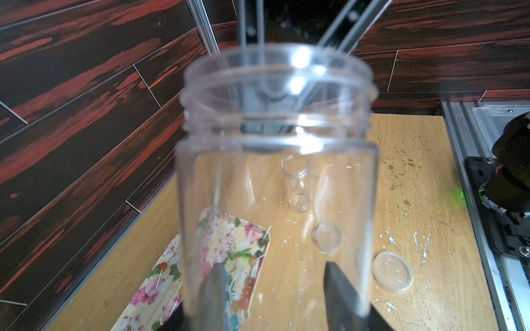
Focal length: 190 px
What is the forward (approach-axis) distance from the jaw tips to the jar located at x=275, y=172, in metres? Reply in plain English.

The jar located at x=275, y=172 lies ahead of the gripper tips, along the gripper axis, by 0.008 metres.

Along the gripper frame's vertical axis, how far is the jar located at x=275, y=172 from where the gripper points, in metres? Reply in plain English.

For the arm to point straight at the jar located at x=275, y=172, its up/down shift in the tool frame is 0.050 metres up.

